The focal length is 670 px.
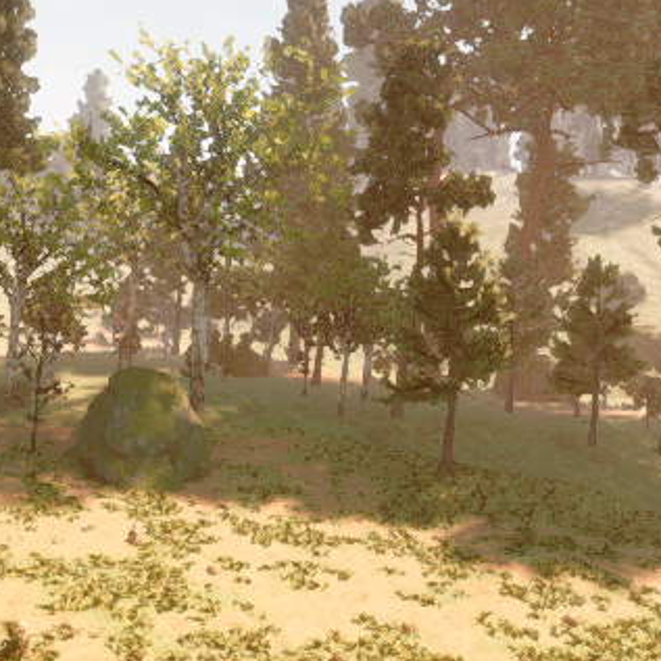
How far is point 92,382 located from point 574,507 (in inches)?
1291

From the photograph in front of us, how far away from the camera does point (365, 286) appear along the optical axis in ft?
140

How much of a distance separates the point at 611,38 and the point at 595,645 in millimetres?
45044

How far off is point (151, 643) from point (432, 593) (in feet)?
33.5

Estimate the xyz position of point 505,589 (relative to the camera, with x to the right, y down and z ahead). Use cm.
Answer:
(626, 910, 2515)

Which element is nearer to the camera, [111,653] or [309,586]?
[111,653]

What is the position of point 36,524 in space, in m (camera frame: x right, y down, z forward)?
(-10.81, 6.97, 25.25)

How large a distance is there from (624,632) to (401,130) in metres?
27.5

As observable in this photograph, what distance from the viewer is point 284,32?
6560 centimetres

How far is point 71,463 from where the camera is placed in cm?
3375

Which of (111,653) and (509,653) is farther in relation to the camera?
(509,653)

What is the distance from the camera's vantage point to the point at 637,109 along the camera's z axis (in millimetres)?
40480

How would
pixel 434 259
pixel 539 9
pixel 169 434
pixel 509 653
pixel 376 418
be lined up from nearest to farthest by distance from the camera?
pixel 509 653 → pixel 169 434 → pixel 434 259 → pixel 376 418 → pixel 539 9

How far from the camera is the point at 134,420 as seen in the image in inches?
1356

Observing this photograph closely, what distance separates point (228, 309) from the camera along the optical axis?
6225 cm

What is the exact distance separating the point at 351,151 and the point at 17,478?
153 ft

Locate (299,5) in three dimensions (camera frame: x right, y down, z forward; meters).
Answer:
(-3.35, -34.95, 68.00)

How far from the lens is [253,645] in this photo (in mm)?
19653

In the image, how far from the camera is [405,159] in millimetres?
42202

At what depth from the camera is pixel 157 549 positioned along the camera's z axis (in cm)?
2451

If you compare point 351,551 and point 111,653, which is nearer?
point 111,653

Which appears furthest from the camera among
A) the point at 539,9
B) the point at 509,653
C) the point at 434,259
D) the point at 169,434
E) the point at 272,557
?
the point at 539,9

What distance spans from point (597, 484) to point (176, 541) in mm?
23349
